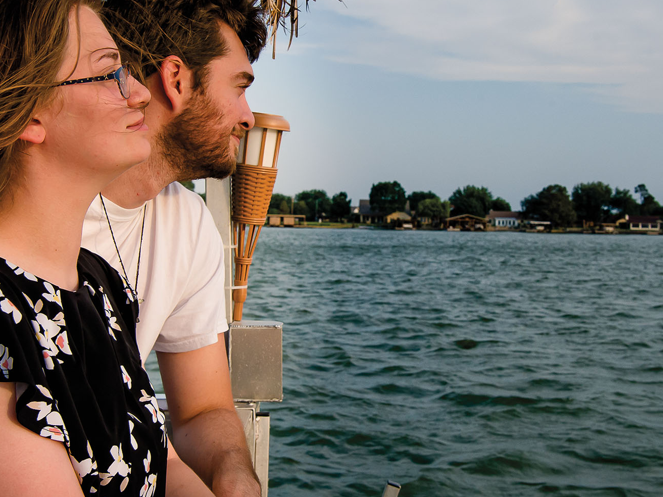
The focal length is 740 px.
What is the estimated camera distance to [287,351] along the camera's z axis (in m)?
12.1

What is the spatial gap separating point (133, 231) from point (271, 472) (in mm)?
4806

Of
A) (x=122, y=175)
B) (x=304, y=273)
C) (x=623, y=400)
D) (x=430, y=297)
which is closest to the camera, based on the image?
(x=122, y=175)

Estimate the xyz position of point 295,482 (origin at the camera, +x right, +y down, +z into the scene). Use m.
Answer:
(-0.29, 1.93, 6.19)

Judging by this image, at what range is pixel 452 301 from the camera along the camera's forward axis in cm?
2113

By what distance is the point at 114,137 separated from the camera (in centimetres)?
115

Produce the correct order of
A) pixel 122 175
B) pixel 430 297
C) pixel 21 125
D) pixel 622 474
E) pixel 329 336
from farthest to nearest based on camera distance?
pixel 430 297 → pixel 329 336 → pixel 622 474 → pixel 122 175 → pixel 21 125

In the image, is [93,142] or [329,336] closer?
[93,142]

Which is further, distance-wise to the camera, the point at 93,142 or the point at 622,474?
the point at 622,474

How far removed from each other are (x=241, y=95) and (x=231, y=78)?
0.08m

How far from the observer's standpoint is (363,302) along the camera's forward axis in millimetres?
20233

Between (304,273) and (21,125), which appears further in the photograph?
(304,273)

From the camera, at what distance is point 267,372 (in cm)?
300

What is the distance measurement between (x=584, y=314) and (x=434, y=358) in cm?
843

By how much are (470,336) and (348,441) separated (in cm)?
758

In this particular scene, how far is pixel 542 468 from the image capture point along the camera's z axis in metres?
6.79

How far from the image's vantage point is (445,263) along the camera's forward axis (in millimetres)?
40405

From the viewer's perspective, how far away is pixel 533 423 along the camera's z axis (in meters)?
8.34

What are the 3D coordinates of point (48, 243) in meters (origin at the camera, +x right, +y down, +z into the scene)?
(-0.43, -0.01, 1.15)

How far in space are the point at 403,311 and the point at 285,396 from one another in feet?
32.1

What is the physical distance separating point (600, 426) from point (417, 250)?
46.7 metres

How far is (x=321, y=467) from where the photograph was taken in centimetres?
662

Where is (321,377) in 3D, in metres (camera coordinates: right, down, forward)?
(-0.13, 1.77, 10.26)
